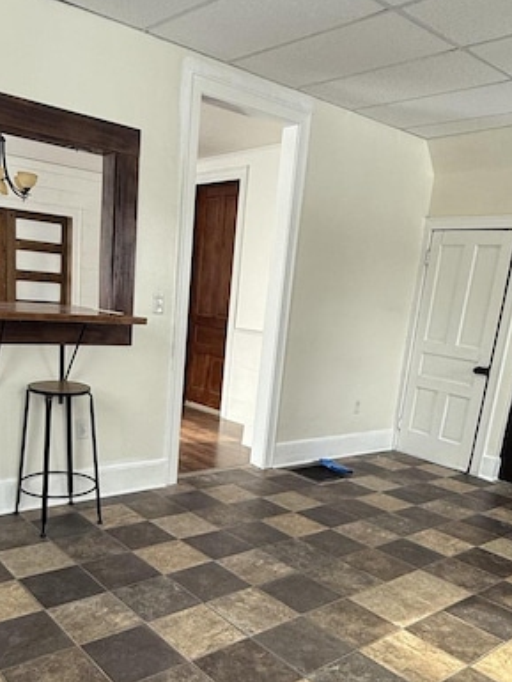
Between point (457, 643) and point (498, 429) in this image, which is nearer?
point (457, 643)

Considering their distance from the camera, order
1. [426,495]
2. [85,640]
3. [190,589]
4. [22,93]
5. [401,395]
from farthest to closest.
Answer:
[401,395]
[426,495]
[22,93]
[190,589]
[85,640]

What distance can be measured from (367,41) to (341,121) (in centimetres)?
134

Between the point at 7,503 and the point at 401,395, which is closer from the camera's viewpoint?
the point at 7,503

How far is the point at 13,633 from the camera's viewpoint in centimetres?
216

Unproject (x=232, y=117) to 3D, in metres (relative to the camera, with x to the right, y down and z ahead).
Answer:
(-0.23, -1.71, 5.34)

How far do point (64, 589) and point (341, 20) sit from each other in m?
3.12

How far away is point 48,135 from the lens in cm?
344

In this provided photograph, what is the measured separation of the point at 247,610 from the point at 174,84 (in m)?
3.09

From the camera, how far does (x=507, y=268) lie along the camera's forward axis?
5.29 meters

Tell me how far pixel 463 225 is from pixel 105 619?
14.9 feet

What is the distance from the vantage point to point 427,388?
575 cm

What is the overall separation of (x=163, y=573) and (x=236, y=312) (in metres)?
3.77

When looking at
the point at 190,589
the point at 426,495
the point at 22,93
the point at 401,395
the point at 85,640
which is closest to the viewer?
the point at 85,640

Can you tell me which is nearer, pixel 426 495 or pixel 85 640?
pixel 85 640

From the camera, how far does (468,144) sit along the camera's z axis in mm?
5437

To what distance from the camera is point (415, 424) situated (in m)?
5.83

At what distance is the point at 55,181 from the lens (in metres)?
7.15

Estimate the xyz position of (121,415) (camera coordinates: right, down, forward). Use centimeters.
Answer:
(-90, 52, 387)

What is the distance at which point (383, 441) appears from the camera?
19.2ft

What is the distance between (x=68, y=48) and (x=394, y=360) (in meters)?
3.72

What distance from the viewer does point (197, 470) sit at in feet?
15.1

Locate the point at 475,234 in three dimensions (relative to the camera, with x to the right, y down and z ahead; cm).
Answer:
(181, -80, 554)
